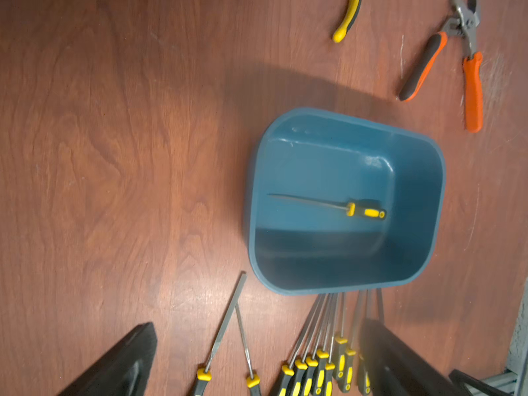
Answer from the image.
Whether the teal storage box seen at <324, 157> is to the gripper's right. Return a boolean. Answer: true
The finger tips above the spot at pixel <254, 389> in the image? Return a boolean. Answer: true
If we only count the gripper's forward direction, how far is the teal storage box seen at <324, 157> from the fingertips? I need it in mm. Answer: 213 mm
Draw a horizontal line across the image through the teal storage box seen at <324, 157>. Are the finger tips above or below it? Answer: below
